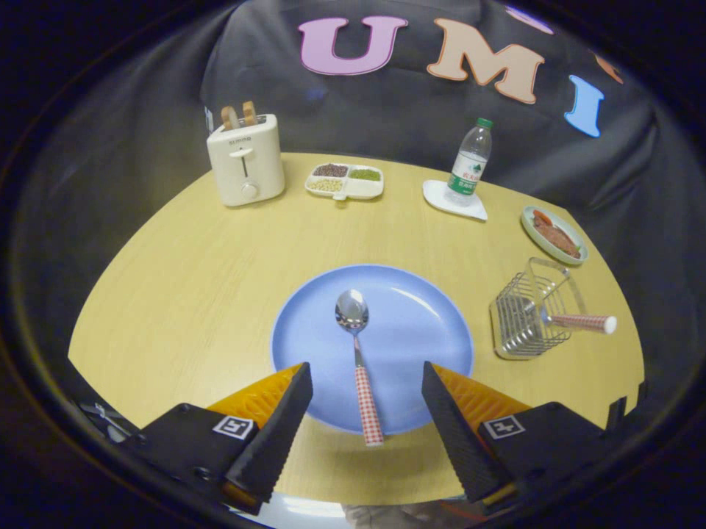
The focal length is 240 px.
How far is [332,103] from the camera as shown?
1.846ft

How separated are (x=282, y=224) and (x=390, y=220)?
7.24 inches

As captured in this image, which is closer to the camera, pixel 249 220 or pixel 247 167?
pixel 247 167

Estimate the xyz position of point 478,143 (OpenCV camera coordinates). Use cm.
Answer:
(23.4, -27.5, 36.5)

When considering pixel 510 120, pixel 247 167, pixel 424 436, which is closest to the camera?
pixel 424 436

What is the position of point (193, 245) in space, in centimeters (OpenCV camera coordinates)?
(-26.2, -3.8, 33.2)

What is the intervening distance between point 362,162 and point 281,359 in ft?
1.910

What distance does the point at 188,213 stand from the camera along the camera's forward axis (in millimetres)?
393

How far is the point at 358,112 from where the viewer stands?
57.9cm

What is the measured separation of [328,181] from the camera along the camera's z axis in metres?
0.460

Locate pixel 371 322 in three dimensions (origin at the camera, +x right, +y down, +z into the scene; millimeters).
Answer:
(20, 72, 254)

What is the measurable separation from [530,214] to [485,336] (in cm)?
43.3

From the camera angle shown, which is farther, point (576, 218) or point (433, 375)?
point (576, 218)

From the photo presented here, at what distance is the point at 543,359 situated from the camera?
0.219 m

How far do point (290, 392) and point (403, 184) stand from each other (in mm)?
528

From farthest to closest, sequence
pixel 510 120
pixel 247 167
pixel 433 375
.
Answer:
pixel 510 120
pixel 247 167
pixel 433 375

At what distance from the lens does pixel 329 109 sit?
581mm

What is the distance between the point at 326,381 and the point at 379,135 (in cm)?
72.2

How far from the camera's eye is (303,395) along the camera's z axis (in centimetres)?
12.3

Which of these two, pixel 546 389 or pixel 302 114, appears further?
pixel 302 114

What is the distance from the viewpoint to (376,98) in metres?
0.535

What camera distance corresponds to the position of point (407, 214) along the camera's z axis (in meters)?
0.432

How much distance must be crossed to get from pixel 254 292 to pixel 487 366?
298 mm
